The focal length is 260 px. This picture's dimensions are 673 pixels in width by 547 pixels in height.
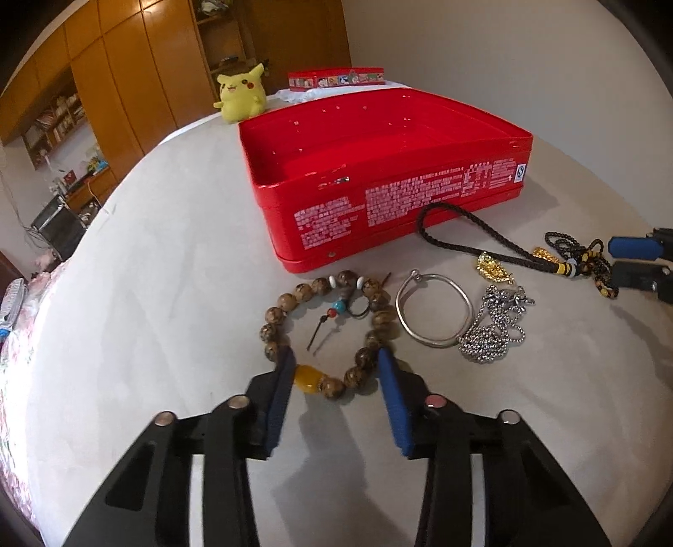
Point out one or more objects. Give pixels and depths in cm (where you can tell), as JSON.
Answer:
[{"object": "silver bangle", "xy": [433, 312]}, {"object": "wooden bead bracelet", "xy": [332, 333]}, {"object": "gold pendant", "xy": [492, 269], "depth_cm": 14.7}, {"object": "black cord", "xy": [459, 236]}, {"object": "small red box", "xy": [337, 79], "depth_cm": 55.2}, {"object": "silver chain", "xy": [496, 333]}]

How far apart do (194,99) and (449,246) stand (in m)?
2.159

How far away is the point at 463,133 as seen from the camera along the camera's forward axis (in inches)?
9.63

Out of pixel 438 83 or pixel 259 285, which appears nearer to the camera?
pixel 259 285

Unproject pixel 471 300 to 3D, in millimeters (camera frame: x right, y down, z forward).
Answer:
(81, 9, 140)

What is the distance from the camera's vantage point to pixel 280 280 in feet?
0.555

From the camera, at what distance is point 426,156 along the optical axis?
13.8cm

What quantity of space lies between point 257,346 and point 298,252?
0.062 metres

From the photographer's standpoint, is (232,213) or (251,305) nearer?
(251,305)

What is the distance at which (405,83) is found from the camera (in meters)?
1.388

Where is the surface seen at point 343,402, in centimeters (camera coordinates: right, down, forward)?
(0.3, 5.6, 11.4)

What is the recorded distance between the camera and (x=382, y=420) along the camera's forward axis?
4.19 inches

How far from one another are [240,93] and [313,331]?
2.117 ft

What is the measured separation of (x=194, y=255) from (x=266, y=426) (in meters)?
0.182

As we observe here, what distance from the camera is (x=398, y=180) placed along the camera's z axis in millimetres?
145

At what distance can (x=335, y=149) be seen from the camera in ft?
1.001

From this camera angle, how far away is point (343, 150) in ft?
0.986

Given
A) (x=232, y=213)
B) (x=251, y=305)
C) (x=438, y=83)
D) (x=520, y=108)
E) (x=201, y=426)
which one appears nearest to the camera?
(x=201, y=426)
